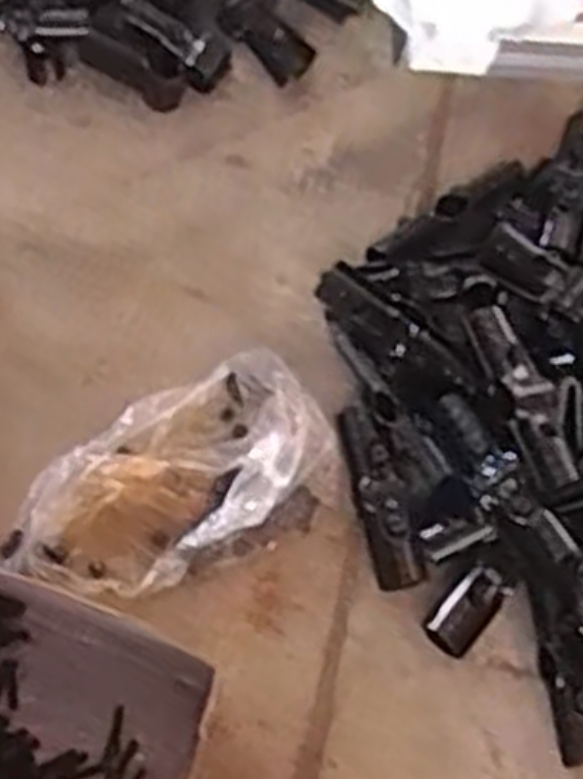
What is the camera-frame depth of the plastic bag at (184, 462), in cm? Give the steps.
Edges: (17, 573), (292, 372)
True size across the line of sight ~ 22.2 cm
Apparent size = sqrt((292 - 17)**2 + (573 - 372)**2) = 341 px
Focal length ~ 1150 px
Distance from the camera = focal length * true size / apparent size = 1150 * 22.2 / 341 = 74.9 cm
